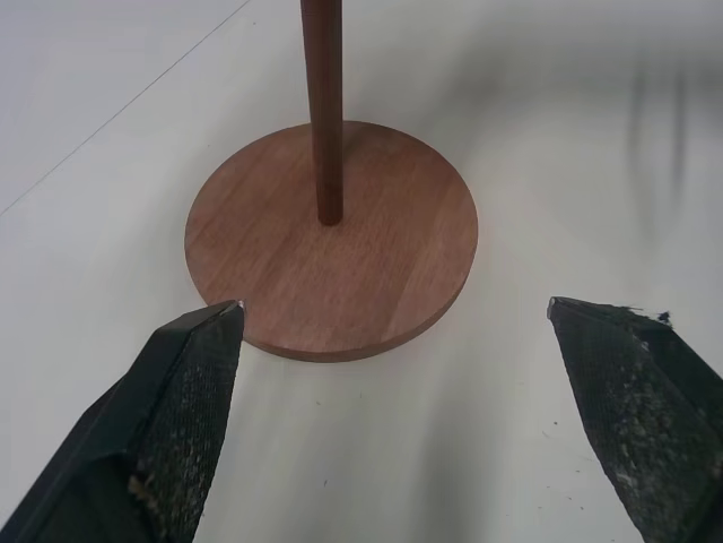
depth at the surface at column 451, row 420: 17 centimeters
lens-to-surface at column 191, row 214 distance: 21 centimeters
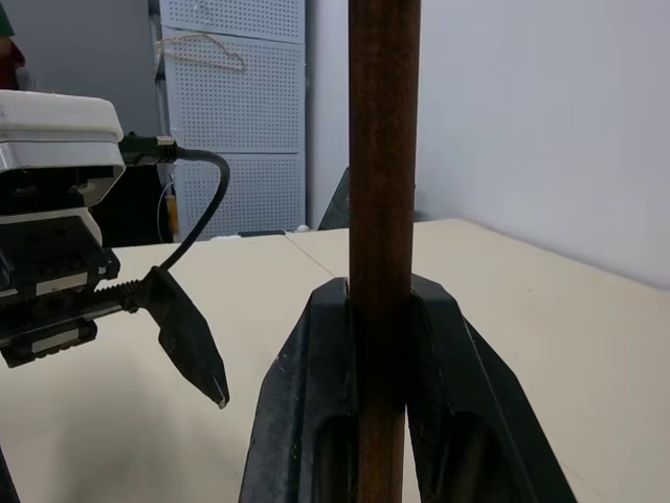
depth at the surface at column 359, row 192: 7 centimeters
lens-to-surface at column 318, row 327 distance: 7 centimeters
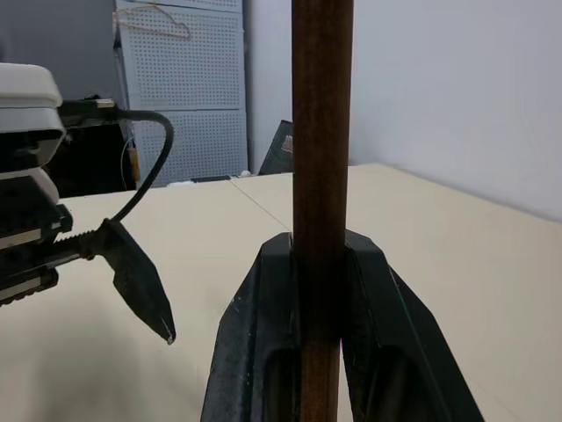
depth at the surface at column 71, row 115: 16 centimeters
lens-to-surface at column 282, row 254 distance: 8 centimeters
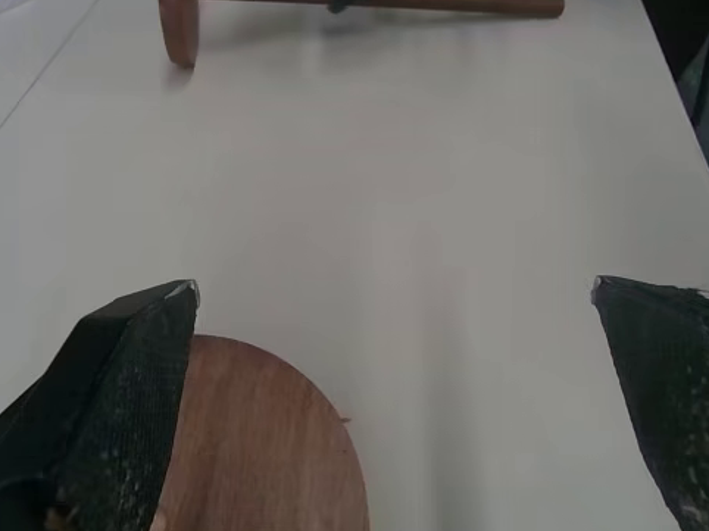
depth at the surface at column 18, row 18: 43 centimeters
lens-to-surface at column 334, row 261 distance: 26 centimeters
